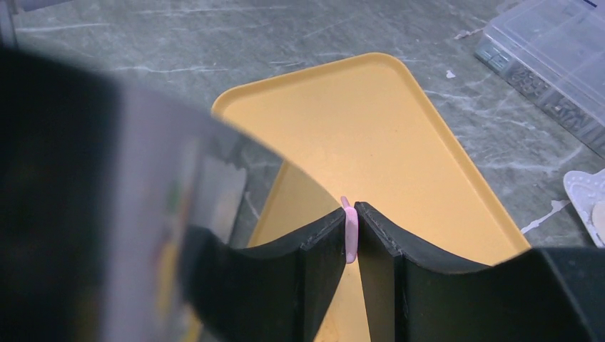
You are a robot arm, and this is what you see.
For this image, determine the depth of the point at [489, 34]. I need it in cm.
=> 35.0 cm.
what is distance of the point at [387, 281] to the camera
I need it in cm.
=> Maybe 8.2 cm.
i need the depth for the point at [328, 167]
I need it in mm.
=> I'd estimate 298 mm.
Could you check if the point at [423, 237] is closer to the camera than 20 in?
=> Yes.
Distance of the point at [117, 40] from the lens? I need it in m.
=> 0.368 m.
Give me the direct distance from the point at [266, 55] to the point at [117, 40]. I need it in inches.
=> roughly 7.1 in
